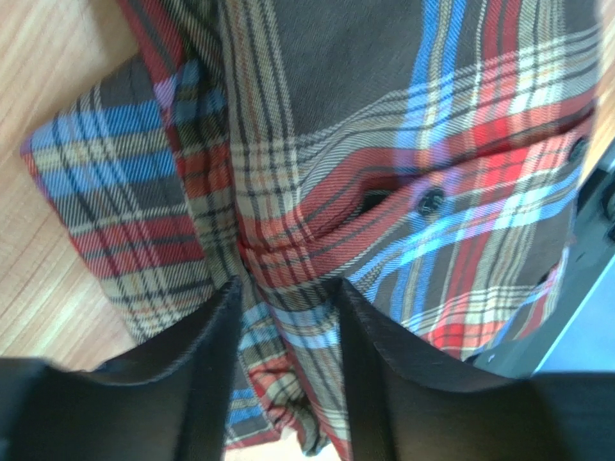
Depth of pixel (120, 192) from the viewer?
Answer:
4.9 inches
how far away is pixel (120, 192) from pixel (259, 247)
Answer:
1.8 inches
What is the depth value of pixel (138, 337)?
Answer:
5.8 inches
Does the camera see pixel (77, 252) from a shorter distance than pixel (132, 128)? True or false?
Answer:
false
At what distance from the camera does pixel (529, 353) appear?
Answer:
16.0 inches
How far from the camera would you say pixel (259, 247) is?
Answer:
5.2 inches
